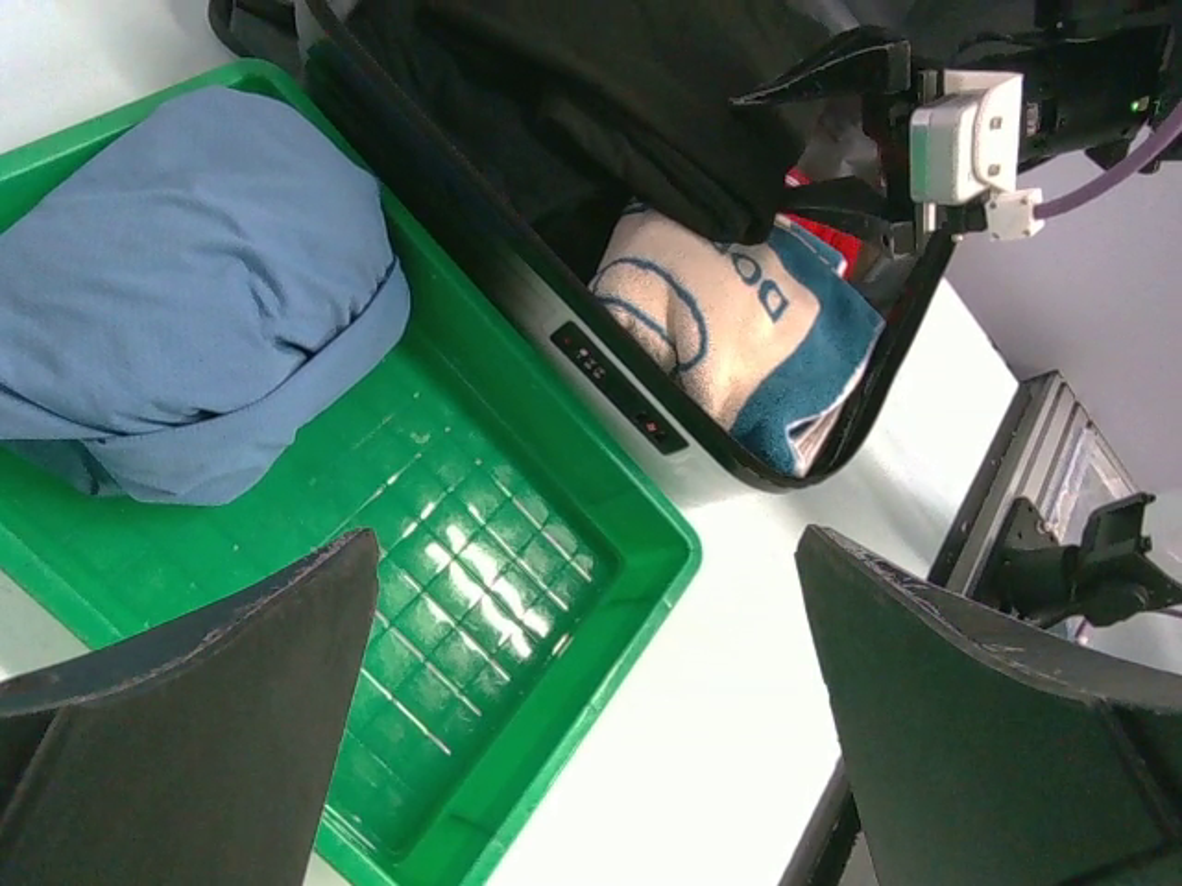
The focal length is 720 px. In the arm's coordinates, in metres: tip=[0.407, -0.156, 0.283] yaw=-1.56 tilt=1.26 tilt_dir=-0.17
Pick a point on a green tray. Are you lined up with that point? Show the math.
Green tray: pixel (540, 562)
Spot straight below the gripper: (337, 632)
Offset right in the image ~ 0.115 m
Offset up in the image ~ 0.046 m
Image right, in the arm's axes = (cos(yaw), sin(yaw)) = (cos(-1.56), sin(-1.56)) = (0.011, -1.000)
Image up, in the arm's axes = (-sin(yaw), cos(yaw)) = (1.000, 0.011)
Move = offset right * image right + offset up * image up = 0.115 * (0.011, -1.000) + 0.046 * (1.000, 0.011) = (0.047, -0.114) m
Target = tip + move = (0.407, -0.156) + (0.047, -0.114) = (0.454, -0.270) m
Distance to move = sqrt(0.047**2 + (-0.114)**2) = 0.123 m
Lined up (within 0.02 m)? 0.123 >= 0.02, so no
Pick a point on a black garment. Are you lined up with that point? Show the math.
Black garment: pixel (634, 78)
Spot straight below the gripper: (337, 632)
Offset right in the image ~ 0.112 m
Offset up in the image ~ 0.308 m
Image right, in the arm's axes = (cos(yaw), sin(yaw)) = (cos(-1.56), sin(-1.56)) = (0.011, -1.000)
Image up, in the arm's axes = (-sin(yaw), cos(yaw)) = (1.000, 0.011)
Move = offset right * image right + offset up * image up = 0.112 * (0.011, -1.000) + 0.308 * (1.000, 0.011) = (0.309, -0.109) m
Target = tip + move = (0.407, -0.156) + (0.309, -0.109) = (0.716, -0.265) m
Distance to move = sqrt(0.309**2 + (-0.109)**2) = 0.328 m
Lined up (within 0.02 m)? 0.328 >= 0.02, so no
